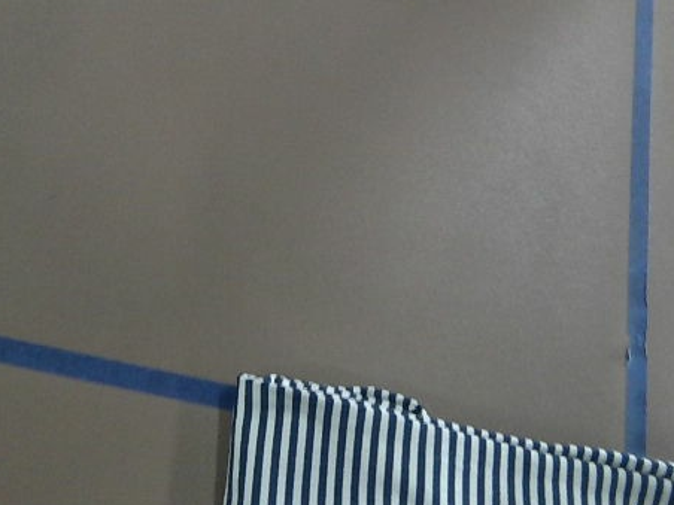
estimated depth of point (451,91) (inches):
13.3
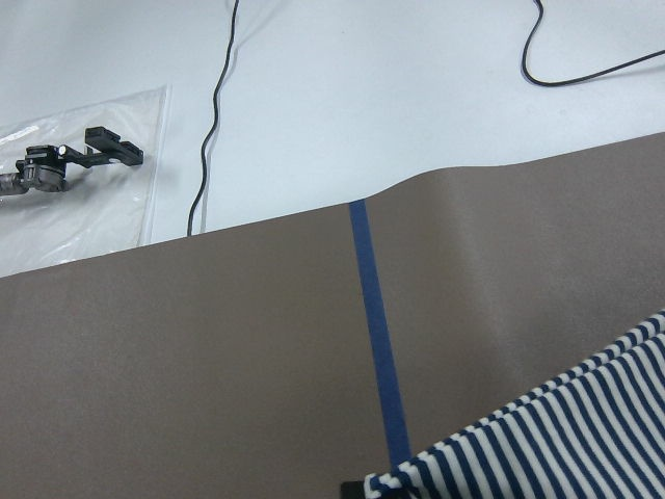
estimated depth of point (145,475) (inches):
9.5
